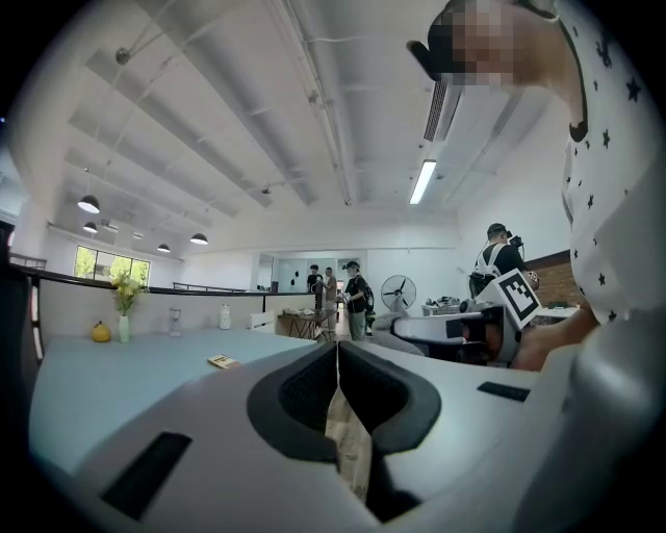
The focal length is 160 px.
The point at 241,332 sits 0.97 meters from the camera.
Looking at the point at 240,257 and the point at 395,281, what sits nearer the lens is the point at 395,281.
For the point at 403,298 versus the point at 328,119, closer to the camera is the point at 328,119.
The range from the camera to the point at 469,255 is 3.01 meters.
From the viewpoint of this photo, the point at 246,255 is 4.60 meters away.
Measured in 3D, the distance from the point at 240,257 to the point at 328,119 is 4.48 meters.
